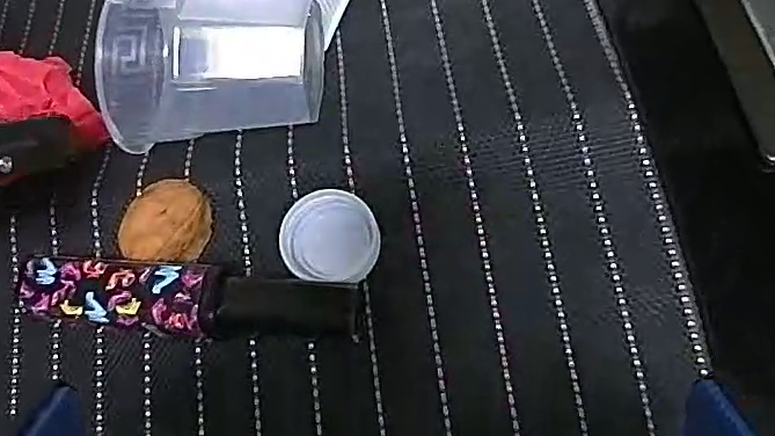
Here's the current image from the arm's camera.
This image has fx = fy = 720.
**If I tell someone standing where the camera is to look right of the crumpled red paper ball to find the white cap @ x=331, y=237, is that correct advice?
Options: yes | no**
yes

**Counting the patterned wrapper and the white cap @ x=331, y=237, how many lie further right in the image than the white cap @ x=331, y=237: none or one?
Options: none | one**
none

**A person facing the same way as the camera: which side of the walnut is the crumpled red paper ball on for them, right or left?
Options: left | right**
left

**Would a gripper entering from the left border of the photo reach the patterned wrapper sooner than one entering from the right border?
Options: no | yes**
yes

**Which of the crumpled red paper ball or the patterned wrapper leaves more empty space between itself and the bottom of the image?
Options: the patterned wrapper | the crumpled red paper ball**
the crumpled red paper ball

